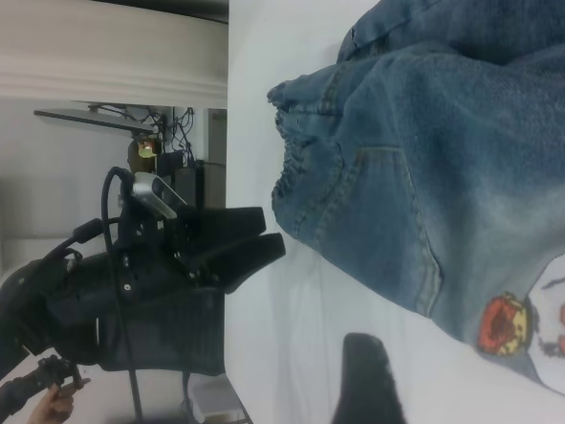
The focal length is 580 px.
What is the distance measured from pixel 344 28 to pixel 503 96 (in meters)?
0.297

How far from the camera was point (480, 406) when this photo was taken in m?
0.324

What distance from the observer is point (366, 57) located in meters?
0.443

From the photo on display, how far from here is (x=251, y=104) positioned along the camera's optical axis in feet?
2.566

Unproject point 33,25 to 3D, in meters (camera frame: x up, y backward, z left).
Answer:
(0.276, -0.863, 0.367)

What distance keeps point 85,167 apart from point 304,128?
10.141 ft

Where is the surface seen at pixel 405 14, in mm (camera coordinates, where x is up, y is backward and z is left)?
(130, -389, -81)

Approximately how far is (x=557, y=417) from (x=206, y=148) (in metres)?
1.631

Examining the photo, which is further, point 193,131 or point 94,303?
point 193,131

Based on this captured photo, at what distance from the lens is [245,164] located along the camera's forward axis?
820 millimetres

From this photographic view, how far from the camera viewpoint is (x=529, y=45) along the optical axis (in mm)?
287

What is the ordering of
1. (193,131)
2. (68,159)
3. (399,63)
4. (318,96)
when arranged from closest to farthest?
(399,63)
(318,96)
(193,131)
(68,159)

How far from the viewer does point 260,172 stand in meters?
0.749

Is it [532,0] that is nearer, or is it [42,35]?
[532,0]

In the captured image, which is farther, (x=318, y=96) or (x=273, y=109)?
(x=273, y=109)

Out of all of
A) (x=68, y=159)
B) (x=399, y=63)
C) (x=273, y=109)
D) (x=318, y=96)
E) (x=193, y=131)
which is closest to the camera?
(x=399, y=63)

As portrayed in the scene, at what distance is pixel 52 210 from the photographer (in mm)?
3304

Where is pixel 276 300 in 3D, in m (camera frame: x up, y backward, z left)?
(-0.106, -0.698, 0.007)

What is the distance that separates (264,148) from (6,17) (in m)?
0.446

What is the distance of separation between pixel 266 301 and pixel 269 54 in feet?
1.010

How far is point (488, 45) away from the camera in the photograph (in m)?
0.314

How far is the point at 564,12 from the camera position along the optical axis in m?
0.266

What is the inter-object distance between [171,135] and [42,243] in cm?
137.9
